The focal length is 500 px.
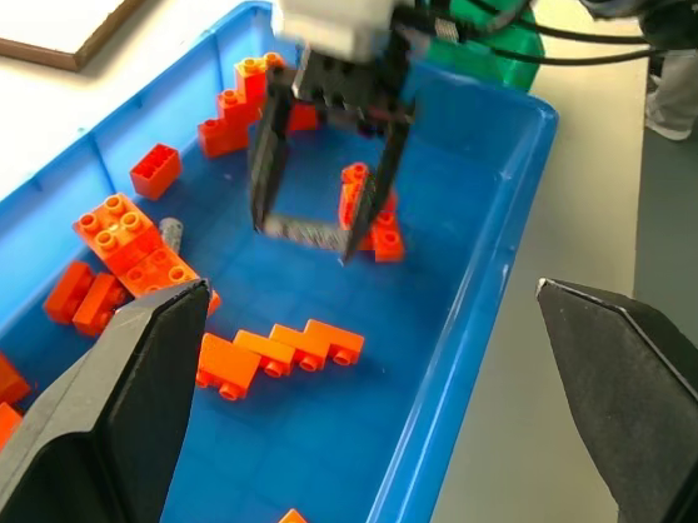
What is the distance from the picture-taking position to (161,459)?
0.238 ft

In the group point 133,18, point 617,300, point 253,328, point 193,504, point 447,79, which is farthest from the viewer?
point 133,18

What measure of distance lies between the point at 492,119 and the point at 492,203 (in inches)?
2.06

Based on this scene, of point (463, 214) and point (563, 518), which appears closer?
point (563, 518)

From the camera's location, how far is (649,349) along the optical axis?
0.228 ft

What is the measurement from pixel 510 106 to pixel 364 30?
5.98 inches

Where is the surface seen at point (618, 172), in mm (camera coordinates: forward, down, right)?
(358, -64, 193)

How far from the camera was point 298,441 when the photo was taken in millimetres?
219

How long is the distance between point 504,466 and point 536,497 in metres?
0.018

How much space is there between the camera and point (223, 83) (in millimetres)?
337

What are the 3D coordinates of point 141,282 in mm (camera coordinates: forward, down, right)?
(238, 10, -101)

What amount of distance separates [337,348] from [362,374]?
0.060 ft

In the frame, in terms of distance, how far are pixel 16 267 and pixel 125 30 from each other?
259 mm

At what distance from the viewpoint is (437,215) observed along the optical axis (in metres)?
0.304

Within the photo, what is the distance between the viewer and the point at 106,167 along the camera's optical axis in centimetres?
26.4

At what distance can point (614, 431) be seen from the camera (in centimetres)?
7.5

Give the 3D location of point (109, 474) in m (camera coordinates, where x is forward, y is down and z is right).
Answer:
(0.060, 0.027, -0.030)

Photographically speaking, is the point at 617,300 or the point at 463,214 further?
the point at 463,214

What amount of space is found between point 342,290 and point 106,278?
0.393 feet

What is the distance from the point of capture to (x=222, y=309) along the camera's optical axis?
25.4cm

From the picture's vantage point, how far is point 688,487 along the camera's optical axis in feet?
0.201

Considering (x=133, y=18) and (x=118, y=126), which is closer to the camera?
(x=118, y=126)

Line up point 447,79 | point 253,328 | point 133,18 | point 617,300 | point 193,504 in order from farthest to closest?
point 133,18
point 447,79
point 253,328
point 193,504
point 617,300
